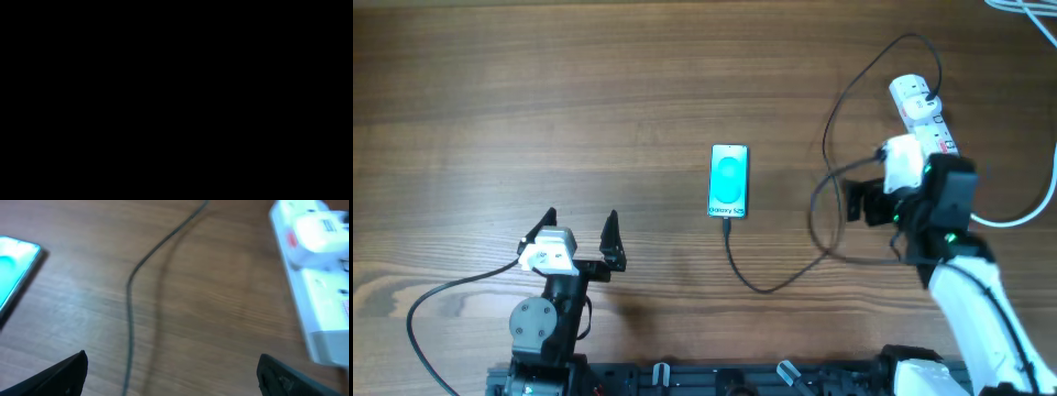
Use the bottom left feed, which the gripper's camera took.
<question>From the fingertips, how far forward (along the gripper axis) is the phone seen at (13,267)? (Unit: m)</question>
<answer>0.134m</answer>
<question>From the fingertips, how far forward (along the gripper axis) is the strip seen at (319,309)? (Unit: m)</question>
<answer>0.086m</answer>
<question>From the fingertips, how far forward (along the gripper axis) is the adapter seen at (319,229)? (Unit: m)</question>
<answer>0.112m</answer>
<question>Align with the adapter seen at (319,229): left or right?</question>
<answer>right</answer>
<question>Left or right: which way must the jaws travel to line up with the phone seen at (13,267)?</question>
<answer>left</answer>
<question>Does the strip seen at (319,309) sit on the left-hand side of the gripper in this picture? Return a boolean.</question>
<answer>false</answer>
